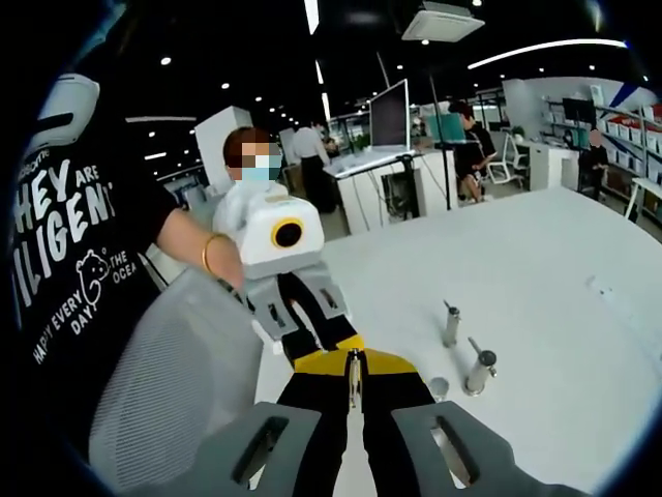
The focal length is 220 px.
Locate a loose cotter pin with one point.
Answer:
(354, 380)

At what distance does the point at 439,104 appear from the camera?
1376mm

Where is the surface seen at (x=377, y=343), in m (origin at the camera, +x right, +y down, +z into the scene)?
(0.045, 0.125, 0.282)

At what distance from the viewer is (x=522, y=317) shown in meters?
0.229

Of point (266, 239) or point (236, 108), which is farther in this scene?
point (236, 108)

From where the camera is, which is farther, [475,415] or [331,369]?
[475,415]

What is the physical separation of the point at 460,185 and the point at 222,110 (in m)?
4.551

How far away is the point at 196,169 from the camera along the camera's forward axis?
12.667 feet

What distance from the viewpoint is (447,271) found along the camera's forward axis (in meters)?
0.371

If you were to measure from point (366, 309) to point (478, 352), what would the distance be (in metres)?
0.204

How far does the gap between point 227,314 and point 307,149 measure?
2.718m

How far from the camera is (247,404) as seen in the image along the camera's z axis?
0.264 m

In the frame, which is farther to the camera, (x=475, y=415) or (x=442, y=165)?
(x=442, y=165)

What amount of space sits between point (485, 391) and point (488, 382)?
0.013 metres

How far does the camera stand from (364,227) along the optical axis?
2.226 metres

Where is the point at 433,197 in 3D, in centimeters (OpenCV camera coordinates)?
(88.9, -55.1, 200.3)

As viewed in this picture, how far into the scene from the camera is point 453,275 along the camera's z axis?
1.171 ft

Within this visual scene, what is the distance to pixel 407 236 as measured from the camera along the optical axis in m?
0.523
